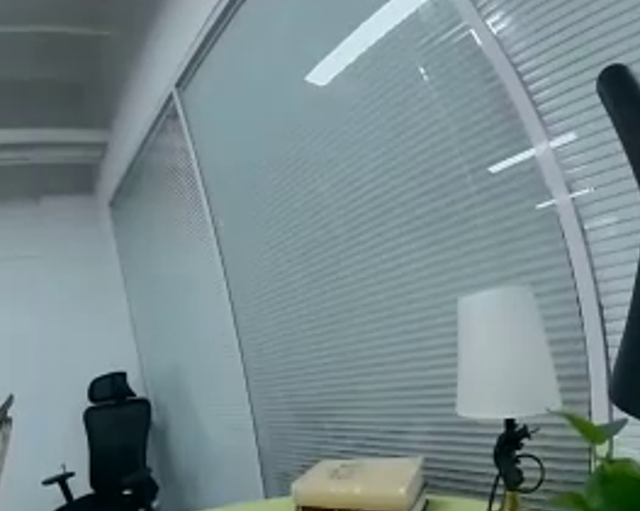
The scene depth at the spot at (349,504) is 59.0 centimetres.
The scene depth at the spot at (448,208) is 92.9 centimetres.
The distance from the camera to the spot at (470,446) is 82.3 centimetres.
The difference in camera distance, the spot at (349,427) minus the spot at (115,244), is -133.6 centimetres.
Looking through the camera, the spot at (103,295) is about 222.5 centimetres away.
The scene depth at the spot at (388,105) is 103.6 centimetres.
